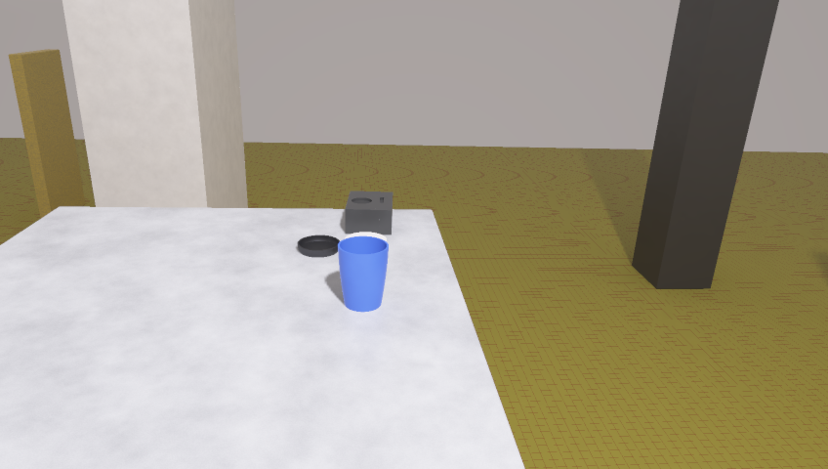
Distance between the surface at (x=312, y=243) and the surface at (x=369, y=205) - 9.7 centimetres
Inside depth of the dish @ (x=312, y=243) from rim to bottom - 0.7 centimetres
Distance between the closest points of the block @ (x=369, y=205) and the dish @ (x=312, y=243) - 3.8 centimetres
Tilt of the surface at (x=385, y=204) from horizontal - 5 degrees
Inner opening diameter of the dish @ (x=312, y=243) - 4.9 centimetres
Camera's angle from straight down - 69 degrees
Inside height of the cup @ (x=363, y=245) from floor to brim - 6.1 centimetres
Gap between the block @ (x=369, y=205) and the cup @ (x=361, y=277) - 17.4 centimetres
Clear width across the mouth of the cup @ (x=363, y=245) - 4.6 centimetres
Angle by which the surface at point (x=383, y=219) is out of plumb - 0 degrees
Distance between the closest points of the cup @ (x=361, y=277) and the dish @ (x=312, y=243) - 10.5 centimetres
